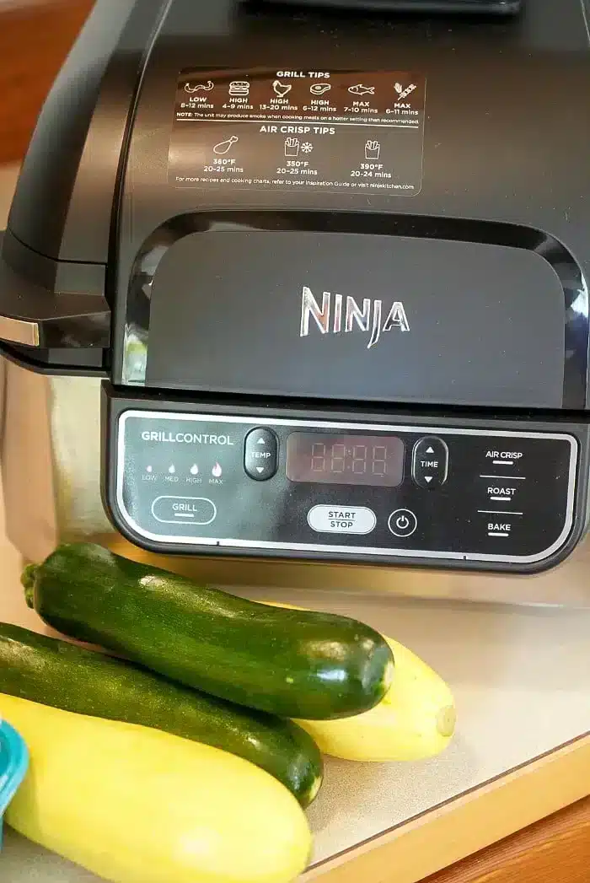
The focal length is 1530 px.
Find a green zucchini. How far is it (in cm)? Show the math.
Pixel: (212, 636)
Edge pixels: (22, 578), (387, 689)
Span in the image = sqrt((387 - 22)^2 + (689 - 578)^2) = 382 px
Physical span ≈ 17.6 cm
Distance from the camera = focal length * physical span / span in the image = 1530 * 17.6 / 382 = 70.5 cm
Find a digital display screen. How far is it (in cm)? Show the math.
Pixel: (345, 459)
Edge pixels: (286, 455), (403, 462)
Span in the image = sqrt((403 - 286)^2 + (462 - 455)^2) = 117 px
Physical span ≈ 5.8 cm
Distance from the camera = focal length * physical span / span in the image = 1530 * 5.8 / 117 = 75.8 cm
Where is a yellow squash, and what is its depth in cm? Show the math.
Pixel: (394, 718)
Edge pixels: (320, 748), (451, 693)
Span in the image = sqrt((451 - 320)^2 + (748 - 693)^2) = 142 px
Physical span ≈ 6.6 cm
Distance from the camera = focal length * physical span / span in the image = 1530 * 6.6 / 142 = 71.1 cm
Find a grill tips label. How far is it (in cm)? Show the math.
Pixel: (299, 131)
Edge pixels: (174, 131), (422, 131)
Span in the image = 422 - 174 = 248 px
Physical span ≈ 12.3 cm
Distance from the camera = focal length * physical span / span in the image = 1530 * 12.3 / 248 = 75.9 cm
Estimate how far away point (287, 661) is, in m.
0.684
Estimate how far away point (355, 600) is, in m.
0.827
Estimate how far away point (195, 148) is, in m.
0.755
